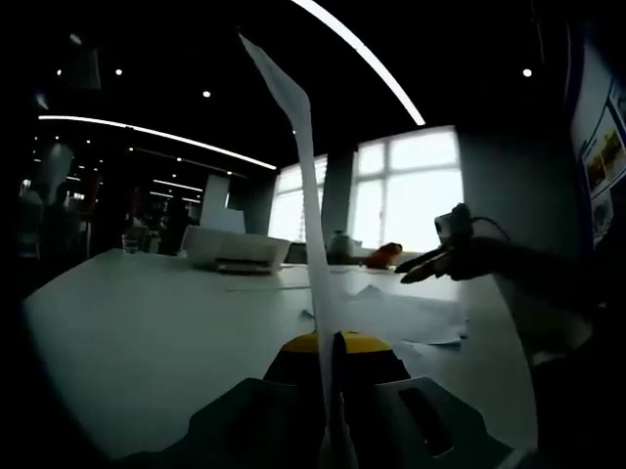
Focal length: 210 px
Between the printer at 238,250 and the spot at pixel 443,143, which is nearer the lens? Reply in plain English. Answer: The printer at 238,250, I think.
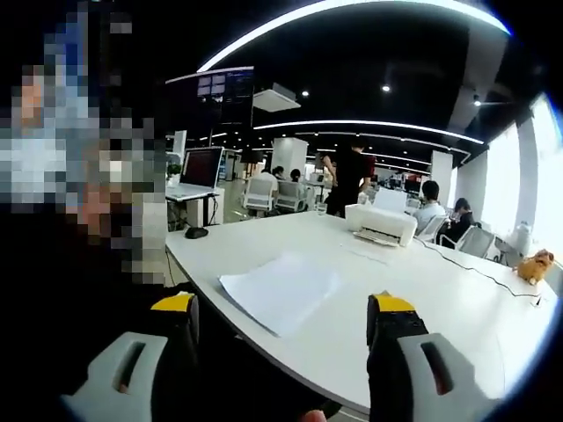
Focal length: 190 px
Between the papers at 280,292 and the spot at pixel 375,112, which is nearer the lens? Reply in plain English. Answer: The papers at 280,292, I think.
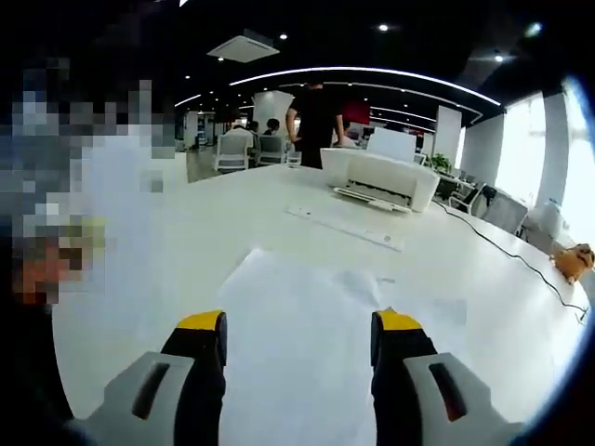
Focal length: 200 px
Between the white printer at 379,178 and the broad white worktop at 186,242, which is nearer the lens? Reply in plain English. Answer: The broad white worktop, I think.
